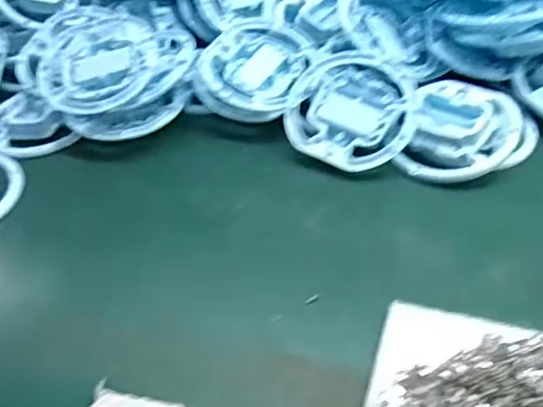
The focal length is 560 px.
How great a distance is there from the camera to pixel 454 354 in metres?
0.314

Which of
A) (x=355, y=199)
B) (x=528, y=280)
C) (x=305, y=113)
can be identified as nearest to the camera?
(x=528, y=280)

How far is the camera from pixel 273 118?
484mm

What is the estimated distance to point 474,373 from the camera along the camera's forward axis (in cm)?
30.0

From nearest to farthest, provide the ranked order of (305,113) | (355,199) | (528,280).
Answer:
(528,280), (355,199), (305,113)

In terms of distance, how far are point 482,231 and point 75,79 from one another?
1.193ft

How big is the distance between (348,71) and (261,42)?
0.315 ft

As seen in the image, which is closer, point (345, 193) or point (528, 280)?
point (528, 280)

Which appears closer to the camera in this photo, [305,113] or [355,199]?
[355,199]

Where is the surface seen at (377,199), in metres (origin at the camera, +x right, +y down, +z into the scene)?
(0.081, -0.003, 0.429)

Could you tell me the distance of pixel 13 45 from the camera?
0.562 m

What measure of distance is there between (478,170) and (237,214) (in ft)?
0.606

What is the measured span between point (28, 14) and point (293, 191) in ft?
1.148

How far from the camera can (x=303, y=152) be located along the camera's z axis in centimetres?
45.5

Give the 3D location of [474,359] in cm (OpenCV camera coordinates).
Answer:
(11.2, 8.6, 31.0)

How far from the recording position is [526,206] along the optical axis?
41.6 centimetres

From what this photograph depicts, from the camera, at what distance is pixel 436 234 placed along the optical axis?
401 mm

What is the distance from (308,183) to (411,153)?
0.087m

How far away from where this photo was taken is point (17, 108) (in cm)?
52.1

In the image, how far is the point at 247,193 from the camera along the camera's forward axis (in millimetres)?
434

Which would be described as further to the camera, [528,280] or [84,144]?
[84,144]

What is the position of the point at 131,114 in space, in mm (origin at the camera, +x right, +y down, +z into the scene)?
(-127, -81, 507)

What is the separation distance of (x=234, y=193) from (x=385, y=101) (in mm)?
148
